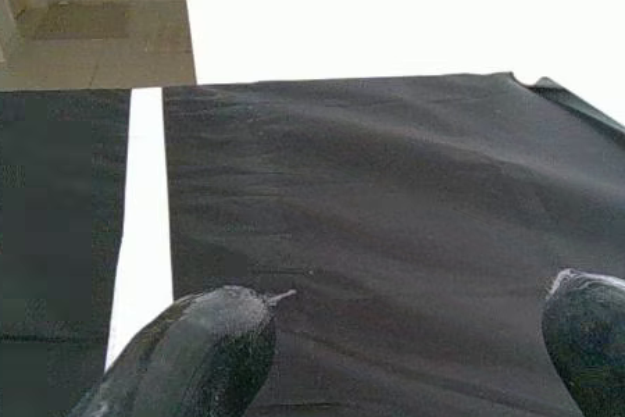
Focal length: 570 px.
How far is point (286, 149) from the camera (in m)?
0.400
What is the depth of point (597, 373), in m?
0.080
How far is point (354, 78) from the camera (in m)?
0.516
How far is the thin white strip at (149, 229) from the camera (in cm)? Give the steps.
True size ≈ 2.7 cm
Endpoints: (122, 227), (170, 232)
Size in the image = √((170 − 122)² + (232 − 227)²) = 48 px
Depth = focal length × true size / size in the image = 570 × 2.7 / 48 = 32.1 cm
